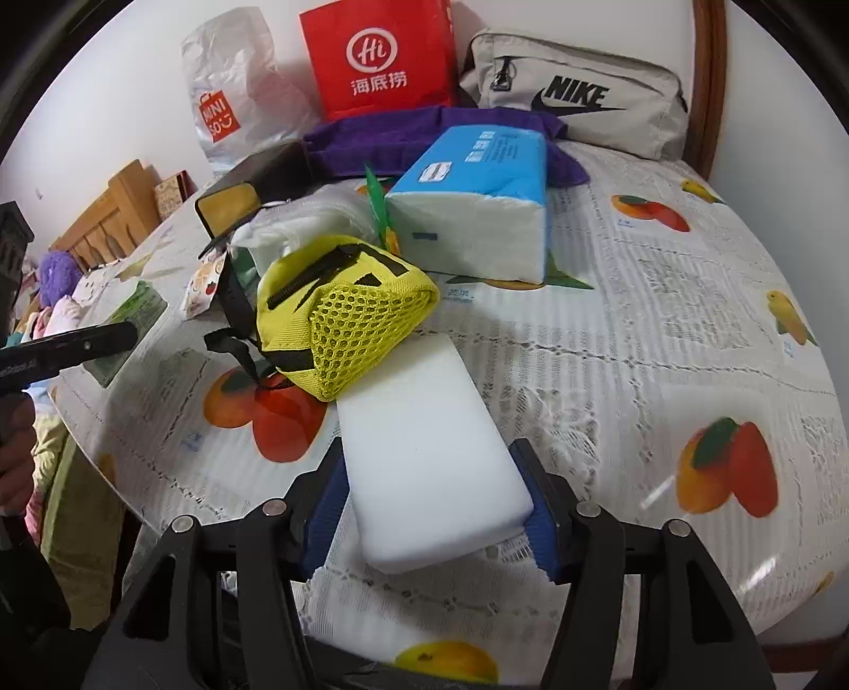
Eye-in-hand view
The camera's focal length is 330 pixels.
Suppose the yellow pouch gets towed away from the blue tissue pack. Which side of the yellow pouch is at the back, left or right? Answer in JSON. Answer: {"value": "right"}
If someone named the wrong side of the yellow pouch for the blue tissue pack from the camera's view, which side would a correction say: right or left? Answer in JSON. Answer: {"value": "right"}
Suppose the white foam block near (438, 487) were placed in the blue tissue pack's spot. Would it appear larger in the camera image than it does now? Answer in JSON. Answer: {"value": "no"}
